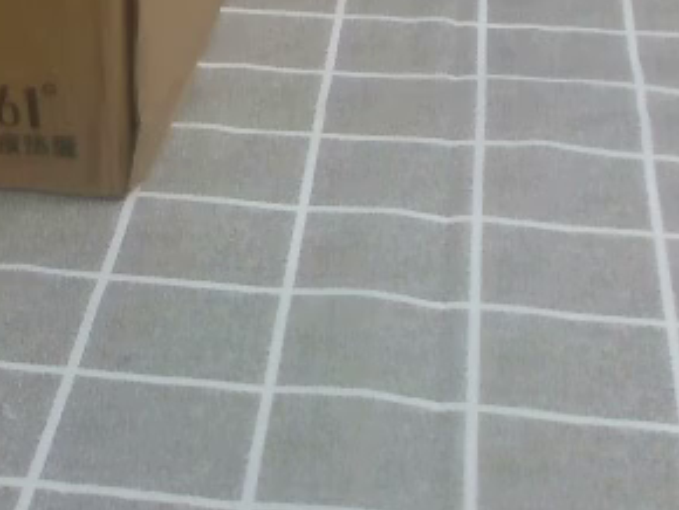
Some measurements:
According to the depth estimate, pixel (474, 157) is 0.424 m from the camera.
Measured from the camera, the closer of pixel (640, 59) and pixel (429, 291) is pixel (429, 291).
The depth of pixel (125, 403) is 0.327 m.
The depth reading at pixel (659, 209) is 0.407 m.
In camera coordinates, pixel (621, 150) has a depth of 0.431 m.
